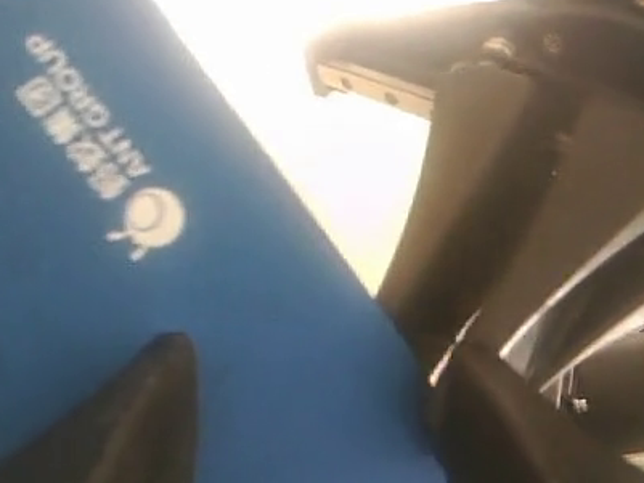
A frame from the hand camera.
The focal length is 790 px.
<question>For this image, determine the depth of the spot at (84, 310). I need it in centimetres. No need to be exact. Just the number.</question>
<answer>12</answer>
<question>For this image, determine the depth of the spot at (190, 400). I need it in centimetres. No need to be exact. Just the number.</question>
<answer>11</answer>
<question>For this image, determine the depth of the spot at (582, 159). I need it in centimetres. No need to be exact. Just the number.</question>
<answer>14</answer>
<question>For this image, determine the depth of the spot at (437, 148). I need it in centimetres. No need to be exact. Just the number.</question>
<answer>15</answer>
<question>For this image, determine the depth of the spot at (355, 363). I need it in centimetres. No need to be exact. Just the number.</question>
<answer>13</answer>
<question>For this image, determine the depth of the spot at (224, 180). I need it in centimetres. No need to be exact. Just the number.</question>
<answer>13</answer>
